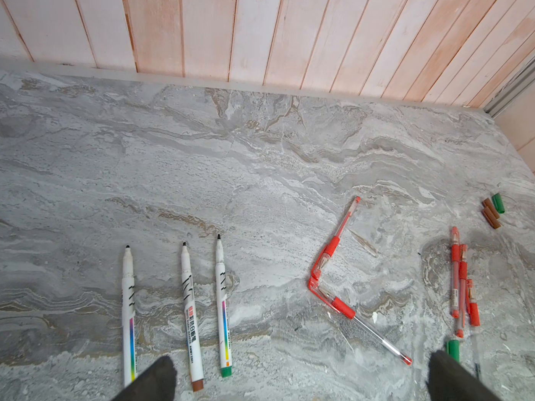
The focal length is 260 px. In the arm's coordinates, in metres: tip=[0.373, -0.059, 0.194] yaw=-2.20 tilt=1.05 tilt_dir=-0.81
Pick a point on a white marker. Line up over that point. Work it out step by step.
White marker: at (128, 283)
Where the gripper would land: (239, 384)
Gap right in the image ≈ -0.113 m
Gap up in the image ≈ 0.075 m
Image right, in the arm's axes = (cos(yaw), sin(yaw)) = (cos(-2.20), sin(-2.20)) = (-0.589, -0.808)
Image up, in the arm's axes = (-sin(yaw), cos(yaw)) = (0.808, -0.589)
Move = gap right × image right + gap up × image up = -0.113 × (-0.589, -0.808) + 0.075 × (0.808, -0.589) = (0.127, 0.047) m
Goal = tip + move = (0.373, -0.059) + (0.127, 0.047) = (0.500, -0.012) m
Length of the move = √(0.127² + 0.047²) = 0.135 m
Lined up before moving (within 0.02 m)? 0.135 ≥ 0.02, so no
